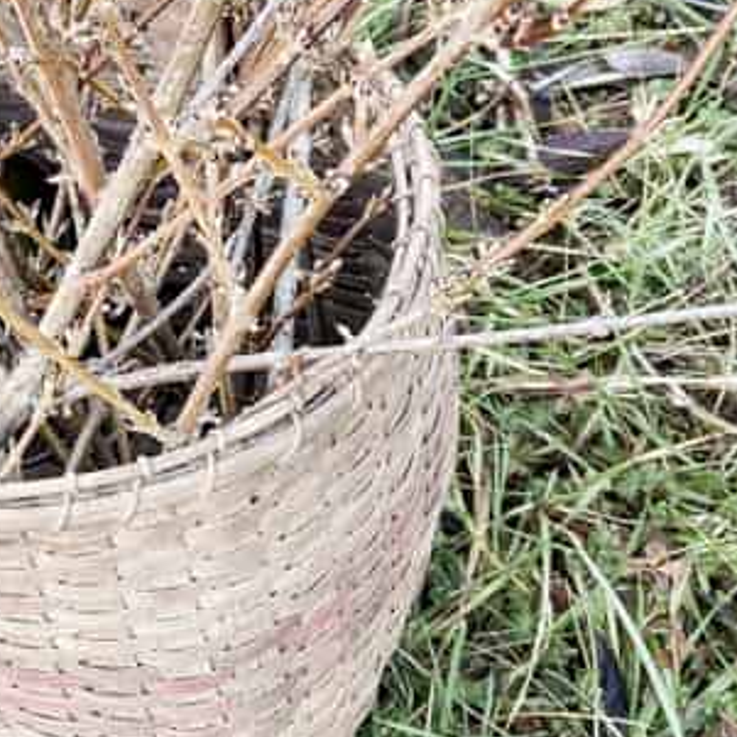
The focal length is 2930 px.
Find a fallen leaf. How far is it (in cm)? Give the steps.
Position in the image: (608, 69)
Edges: (527, 84), (684, 57)
Apparent size = √((684 − 527)² + (84 − 57)²) = 159 px
Real size ≈ 8.1 cm
Distance = focal length × real size ÷ apparent size = 2930 × 8.1 ÷ 159 = 149.3 cm
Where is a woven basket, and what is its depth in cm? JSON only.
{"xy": [35, 583], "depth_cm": 104.2}
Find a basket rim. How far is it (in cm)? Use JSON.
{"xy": [15, 490], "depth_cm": 101.4}
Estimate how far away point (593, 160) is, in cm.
148.1
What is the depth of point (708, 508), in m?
1.354
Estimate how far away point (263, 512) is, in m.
1.046
